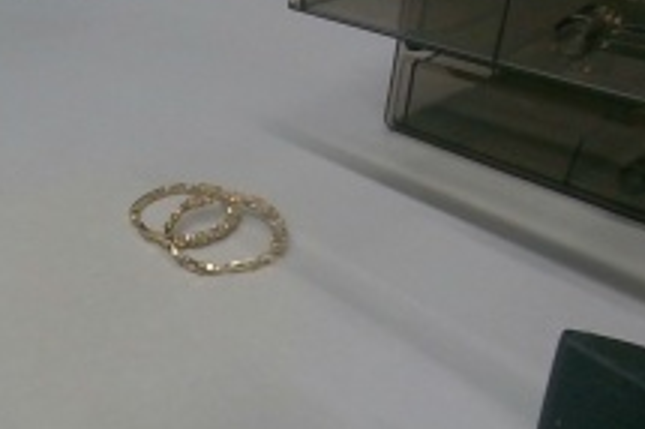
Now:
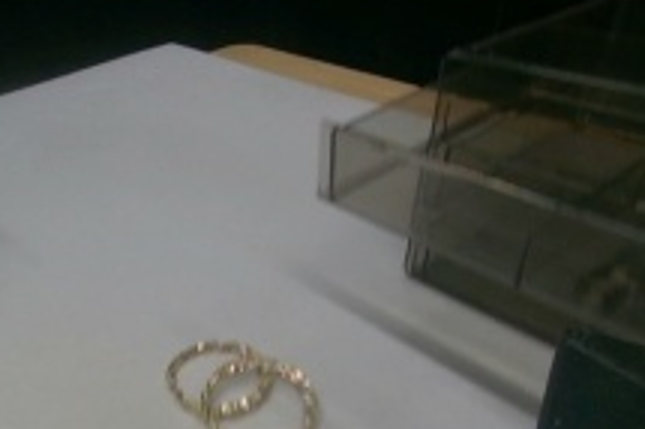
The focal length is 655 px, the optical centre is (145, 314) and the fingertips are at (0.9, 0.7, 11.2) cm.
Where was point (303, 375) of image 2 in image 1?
[272, 206]
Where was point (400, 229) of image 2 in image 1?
[386, 30]
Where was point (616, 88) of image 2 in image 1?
out of view
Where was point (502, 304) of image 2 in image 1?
[488, 145]
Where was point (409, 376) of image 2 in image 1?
[385, 209]
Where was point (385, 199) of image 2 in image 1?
[366, 6]
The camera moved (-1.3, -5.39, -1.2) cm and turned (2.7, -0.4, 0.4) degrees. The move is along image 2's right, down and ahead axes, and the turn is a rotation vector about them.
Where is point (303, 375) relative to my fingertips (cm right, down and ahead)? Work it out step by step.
In image 1: (272, 206)
Lens distortion: small
Without the rotation = (272, 206) rotated by (-2.7, 0.4, -0.4) degrees = (275, 236)
Disparity in y = 236 - 375 = -139 px
Pixels from centre = 236 - 314 = -78 px
Depth = (focal length * move down - pixels from centre * move ahead) / disparity = (655 * (-5.39) - (-78) * (-1.2)) / (-139) = (-3530.45 - 93.6) / (-139) = -3624.05 / (-139) = 26.1 cm
Right of the camera = (x - centre x) * depth / focal length = (303 - 145) * 26.1 / 655 = 6.3 cm
Down from the camera = (y - centre y) * depth / focal length = (375 - 314) * 26.1 / 655 = 2.4 cm
From the fingertips = (right, down, depth) - fingertips = (6.3, 2.4, 26.1) - (0.9, 0.7, 11.2) = (5.4, 1.7, 14.9) cm
Between the fingers? no
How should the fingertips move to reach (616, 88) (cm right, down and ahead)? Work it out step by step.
In image 1: out of view, so can't triangulate
Depth by eye ~ 20.9 cm
Right of the camera ~ 15.2 cm
Down from the camera ~ -7.3 cm
From the fingertips = (right, down, depth) - fingertips = (15.2, -7.3, 20.9) - (0.9, 0.7, 11.2) = (14.3, -8.0, 9.7) cm
Between the fingers? no
